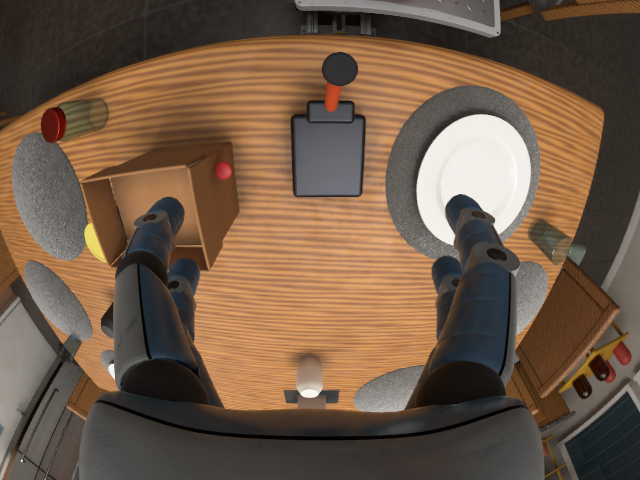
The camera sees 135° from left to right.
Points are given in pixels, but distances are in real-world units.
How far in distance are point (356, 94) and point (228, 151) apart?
0.22 meters

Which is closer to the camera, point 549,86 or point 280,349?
point 549,86

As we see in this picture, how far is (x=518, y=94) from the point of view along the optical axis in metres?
0.36

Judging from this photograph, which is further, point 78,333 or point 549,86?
point 78,333

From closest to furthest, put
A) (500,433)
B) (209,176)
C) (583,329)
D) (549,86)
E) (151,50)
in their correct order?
(500,433), (209,176), (549,86), (583,329), (151,50)

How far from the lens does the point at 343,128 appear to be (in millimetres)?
365

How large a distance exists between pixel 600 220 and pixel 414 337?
7.122 feet

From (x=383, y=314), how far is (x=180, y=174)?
0.51 meters

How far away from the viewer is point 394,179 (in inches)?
17.47

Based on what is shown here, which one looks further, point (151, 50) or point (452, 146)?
point (151, 50)

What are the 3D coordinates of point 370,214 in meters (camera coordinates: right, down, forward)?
(0.091, -0.046, 0.481)

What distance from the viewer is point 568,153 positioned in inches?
16.02

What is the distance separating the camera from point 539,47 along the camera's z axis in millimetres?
838

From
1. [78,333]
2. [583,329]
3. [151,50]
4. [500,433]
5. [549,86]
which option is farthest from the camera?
[151,50]

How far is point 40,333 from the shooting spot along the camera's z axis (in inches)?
77.12

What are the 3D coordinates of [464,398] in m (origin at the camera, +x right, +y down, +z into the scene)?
(0.024, 0.027, 0.036)

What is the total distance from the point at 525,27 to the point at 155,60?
162.0cm

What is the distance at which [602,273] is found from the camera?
1.63m

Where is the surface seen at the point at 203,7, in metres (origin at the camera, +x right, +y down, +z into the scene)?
(-0.512, -1.022, 0.804)

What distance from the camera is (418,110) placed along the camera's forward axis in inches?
15.20

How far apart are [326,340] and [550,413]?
276.6 centimetres

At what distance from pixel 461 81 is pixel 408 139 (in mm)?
146

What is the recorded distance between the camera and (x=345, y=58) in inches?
6.80
